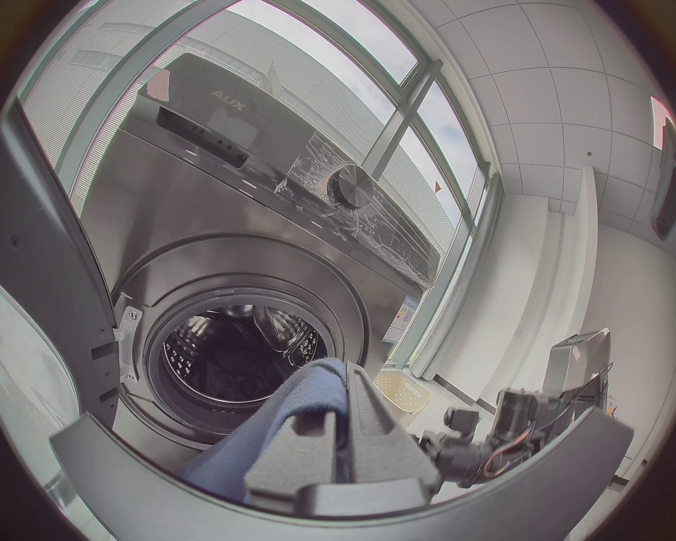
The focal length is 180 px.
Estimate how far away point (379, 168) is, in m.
1.015
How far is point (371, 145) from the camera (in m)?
1.111
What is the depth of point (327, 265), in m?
0.256
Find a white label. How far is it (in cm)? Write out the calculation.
Location: (405, 314)
Endpoints: (389, 342), (414, 298)
Apparent span = √((414 − 389)² + (342 − 298)²) = 51 px
Physical span ≈ 11.2 cm
Distance from the camera = focal length × physical span / apparent span = 180 × 11.2 / 51 = 39.5 cm
